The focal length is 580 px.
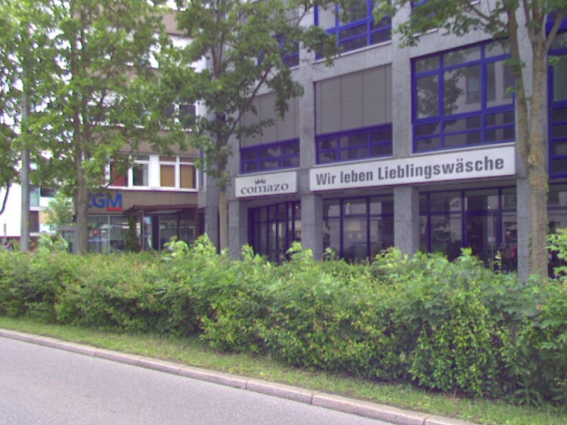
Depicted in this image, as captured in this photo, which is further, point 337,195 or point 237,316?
point 337,195

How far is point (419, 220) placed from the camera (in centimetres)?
1721

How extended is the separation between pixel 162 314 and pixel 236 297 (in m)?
1.76

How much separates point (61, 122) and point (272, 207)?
359 inches

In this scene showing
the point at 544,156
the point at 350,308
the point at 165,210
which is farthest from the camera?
the point at 165,210

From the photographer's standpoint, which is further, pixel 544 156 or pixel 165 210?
pixel 165 210

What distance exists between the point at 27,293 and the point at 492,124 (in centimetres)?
1182

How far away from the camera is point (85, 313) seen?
9427 millimetres

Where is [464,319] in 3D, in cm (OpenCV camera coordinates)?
(167, 96, 527)

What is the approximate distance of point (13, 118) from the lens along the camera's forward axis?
27.3 meters

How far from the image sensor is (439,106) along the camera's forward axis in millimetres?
18974

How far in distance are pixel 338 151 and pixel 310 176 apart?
1246 millimetres

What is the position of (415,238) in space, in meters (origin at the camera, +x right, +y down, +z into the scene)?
(3.91, 0.76, 17.06)

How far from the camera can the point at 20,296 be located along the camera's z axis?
37.6 ft

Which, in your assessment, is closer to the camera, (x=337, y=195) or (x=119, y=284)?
(x=119, y=284)

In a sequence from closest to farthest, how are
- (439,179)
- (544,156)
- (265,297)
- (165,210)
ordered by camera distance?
(265,297)
(544,156)
(439,179)
(165,210)

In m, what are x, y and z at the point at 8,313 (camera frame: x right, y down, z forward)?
(-5.62, 2.02, 12.18)

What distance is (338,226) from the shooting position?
26875 millimetres

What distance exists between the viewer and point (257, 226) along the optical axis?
93.0 feet

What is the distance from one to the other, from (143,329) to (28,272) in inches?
143

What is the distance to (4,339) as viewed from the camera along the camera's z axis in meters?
10.3

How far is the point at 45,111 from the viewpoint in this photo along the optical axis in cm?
2312

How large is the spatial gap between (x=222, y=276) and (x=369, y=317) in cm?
265
